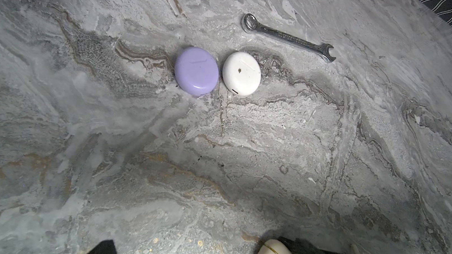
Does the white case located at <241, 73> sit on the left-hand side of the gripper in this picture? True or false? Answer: False.
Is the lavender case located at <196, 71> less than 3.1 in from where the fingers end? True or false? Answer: False.
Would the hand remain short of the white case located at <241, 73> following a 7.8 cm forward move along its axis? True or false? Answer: True.
